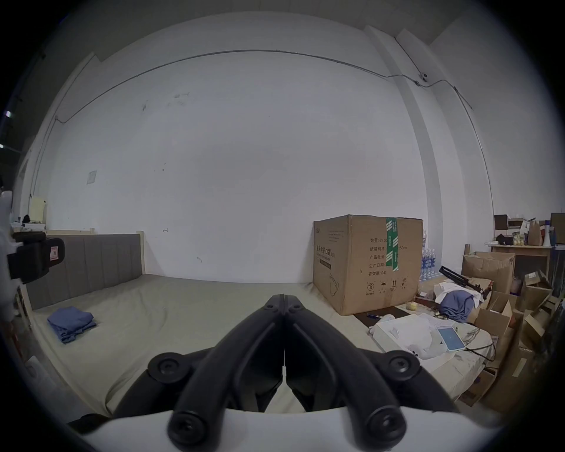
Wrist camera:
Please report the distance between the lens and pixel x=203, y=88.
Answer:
~128.5 cm.
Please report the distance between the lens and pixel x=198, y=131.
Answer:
~127.4 cm.
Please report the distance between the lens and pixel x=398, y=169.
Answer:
~146.3 cm.
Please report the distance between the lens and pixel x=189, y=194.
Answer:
~125.4 cm.
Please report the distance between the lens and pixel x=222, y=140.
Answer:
~129.5 cm.
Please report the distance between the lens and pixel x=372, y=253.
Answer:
~73.9 cm.
